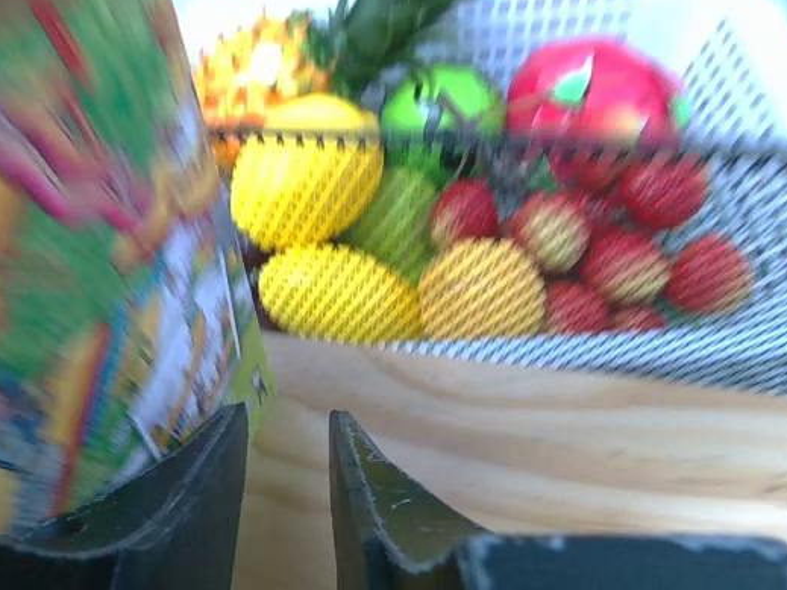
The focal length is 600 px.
From the end effector fingertips to the white fruit basket near (725,37) it is 0.344 metres.
